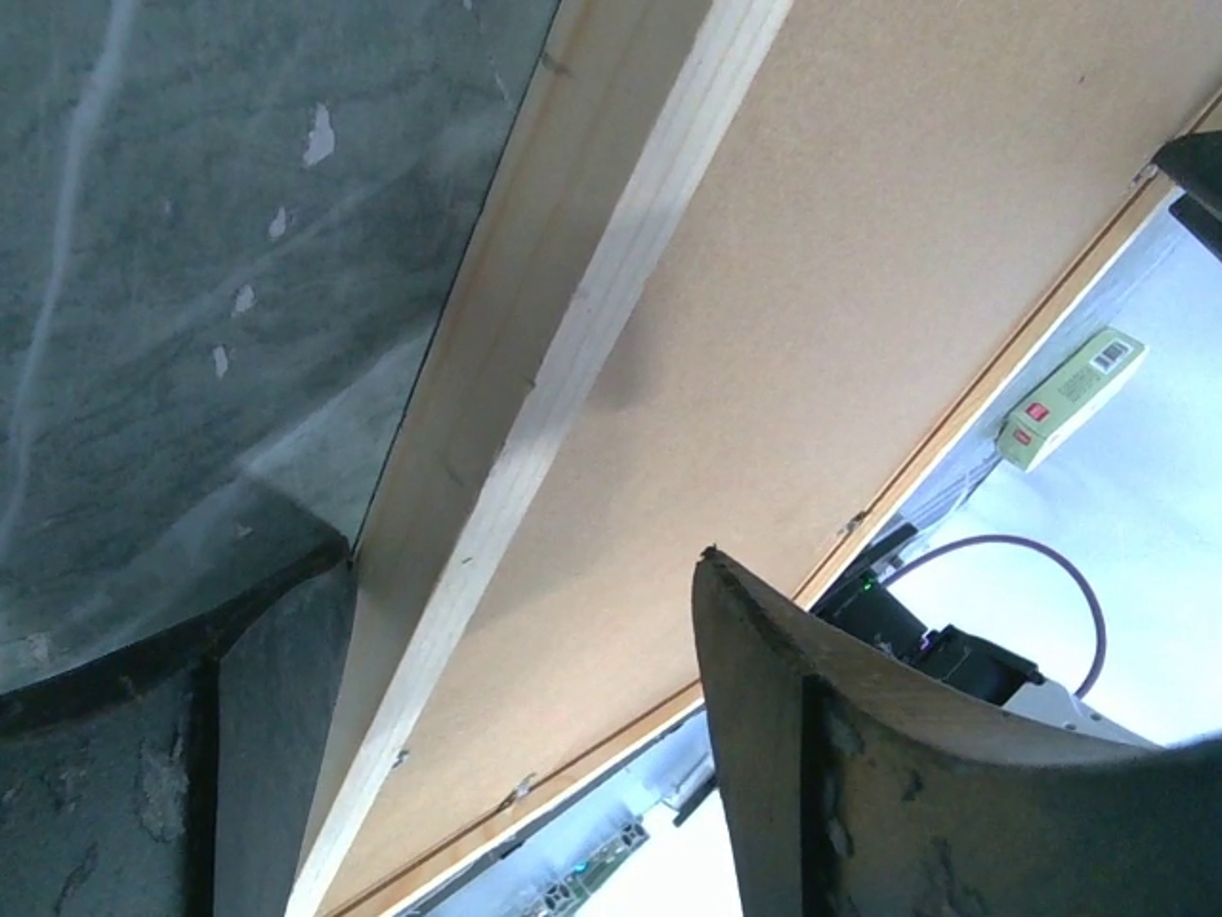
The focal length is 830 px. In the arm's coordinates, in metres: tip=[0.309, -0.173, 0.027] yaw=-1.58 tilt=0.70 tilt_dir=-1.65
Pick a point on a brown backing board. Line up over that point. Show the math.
Brown backing board: pixel (942, 142)
Spot straight below the gripper: (460, 498)
Gap right in the image: about 0.129 m
Gap up in the image: about 0.028 m
Image right, in the arm's axes = (cos(yaw), sin(yaw)) = (cos(-1.58), sin(-1.58)) = (-0.009, -1.000)
Image up, in the arm's axes = (-sin(yaw), cos(yaw)) = (1.000, -0.009)
Move = gap right * image right + gap up * image up = 0.129 * (-0.009, -1.000) + 0.028 * (1.000, -0.009) = (0.027, -0.129) m
Target = tip + move = (0.309, -0.173) + (0.027, -0.129) = (0.336, -0.302) m
Length of the move = sqrt(0.027^2 + (-0.129)^2) = 0.132 m
Lined up to begin with (within 0.02 m)? 0.132 >= 0.02, so no
